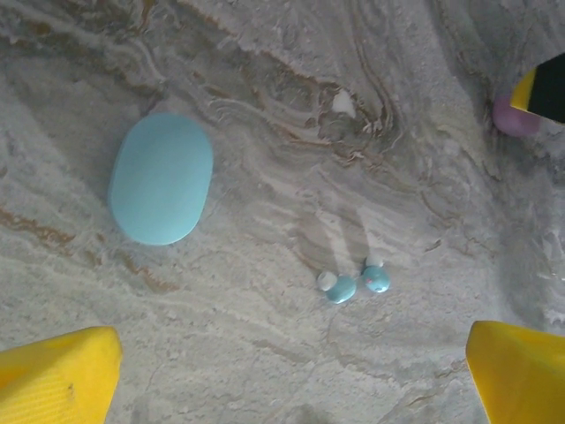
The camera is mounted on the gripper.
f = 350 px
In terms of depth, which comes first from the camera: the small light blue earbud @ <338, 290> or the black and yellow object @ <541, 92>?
the small light blue earbud
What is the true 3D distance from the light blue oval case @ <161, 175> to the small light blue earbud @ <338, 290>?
133 mm
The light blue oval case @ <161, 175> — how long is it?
59 mm
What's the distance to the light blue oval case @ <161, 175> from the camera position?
150 mm
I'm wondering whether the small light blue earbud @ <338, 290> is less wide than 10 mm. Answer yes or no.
no
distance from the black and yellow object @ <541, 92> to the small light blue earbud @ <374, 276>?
204 mm
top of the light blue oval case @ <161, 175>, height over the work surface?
26 mm
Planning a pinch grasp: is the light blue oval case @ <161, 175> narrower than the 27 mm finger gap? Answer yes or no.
no
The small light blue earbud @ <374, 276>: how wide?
17 mm
